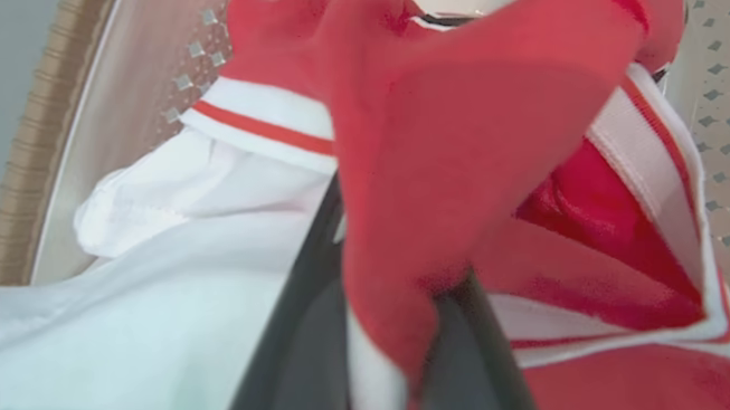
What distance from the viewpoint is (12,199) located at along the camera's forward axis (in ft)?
0.46

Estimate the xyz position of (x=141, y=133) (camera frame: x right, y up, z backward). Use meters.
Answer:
(-0.070, 0.022, -0.171)

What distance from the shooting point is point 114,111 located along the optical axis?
0.16 meters

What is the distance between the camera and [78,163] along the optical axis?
6.06 inches

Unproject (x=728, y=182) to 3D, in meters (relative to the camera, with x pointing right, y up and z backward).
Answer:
(0.162, 0.010, -0.241)

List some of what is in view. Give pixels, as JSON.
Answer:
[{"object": "red jersey", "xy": [466, 127]}]

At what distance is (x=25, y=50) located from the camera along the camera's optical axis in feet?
1.10

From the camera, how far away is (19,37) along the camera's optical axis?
33.5 centimetres

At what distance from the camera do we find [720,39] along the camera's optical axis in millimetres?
241

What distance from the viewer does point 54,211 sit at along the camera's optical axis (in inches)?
5.96

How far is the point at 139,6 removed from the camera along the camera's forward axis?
0.497 ft
